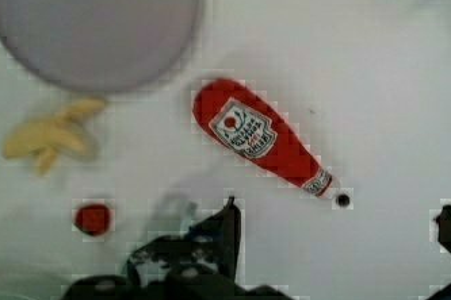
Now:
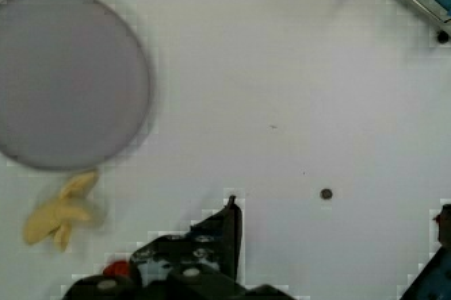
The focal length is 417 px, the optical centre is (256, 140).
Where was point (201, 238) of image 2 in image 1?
on the gripper
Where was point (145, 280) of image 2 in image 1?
on the gripper
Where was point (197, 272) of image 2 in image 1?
on the gripper
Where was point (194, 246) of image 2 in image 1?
on the gripper
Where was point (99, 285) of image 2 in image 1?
on the gripper
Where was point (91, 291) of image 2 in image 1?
on the gripper
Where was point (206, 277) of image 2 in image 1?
on the gripper
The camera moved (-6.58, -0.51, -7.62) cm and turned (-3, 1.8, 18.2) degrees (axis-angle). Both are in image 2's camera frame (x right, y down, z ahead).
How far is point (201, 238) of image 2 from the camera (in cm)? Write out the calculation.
Same point in image 1: it moves with the camera, so can't triangulate
Estimated depth ≈ 12.2 cm
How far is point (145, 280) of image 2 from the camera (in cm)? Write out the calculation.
Same point in image 1: it moves with the camera, so can't triangulate
Estimated depth ≈ 10.2 cm
